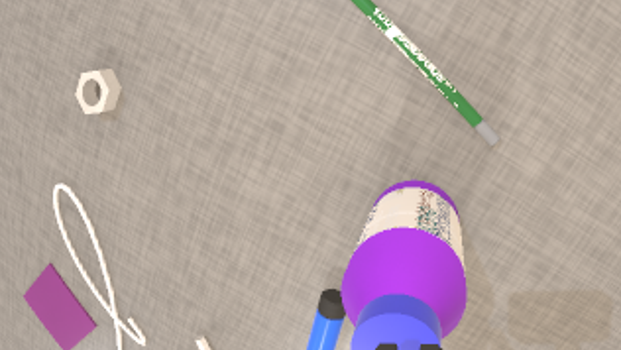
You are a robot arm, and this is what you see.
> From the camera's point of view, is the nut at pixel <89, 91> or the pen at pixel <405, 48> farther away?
the nut
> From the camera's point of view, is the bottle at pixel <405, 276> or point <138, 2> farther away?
point <138, 2>
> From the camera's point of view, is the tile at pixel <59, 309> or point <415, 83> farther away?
the tile at pixel <59, 309>
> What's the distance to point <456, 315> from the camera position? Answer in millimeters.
168 millimeters
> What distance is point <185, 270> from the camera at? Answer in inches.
12.1 inches
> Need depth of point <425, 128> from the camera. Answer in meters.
0.245 meters
